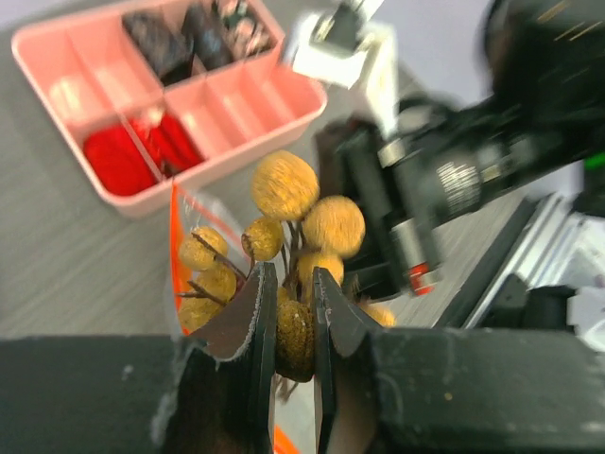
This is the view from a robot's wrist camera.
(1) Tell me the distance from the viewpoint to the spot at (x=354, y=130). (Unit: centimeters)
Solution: 19.4
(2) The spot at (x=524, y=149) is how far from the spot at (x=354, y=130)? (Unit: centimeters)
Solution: 9.2
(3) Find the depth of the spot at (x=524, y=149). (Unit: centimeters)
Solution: 19.6
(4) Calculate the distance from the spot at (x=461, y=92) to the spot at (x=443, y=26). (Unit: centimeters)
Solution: 11.6
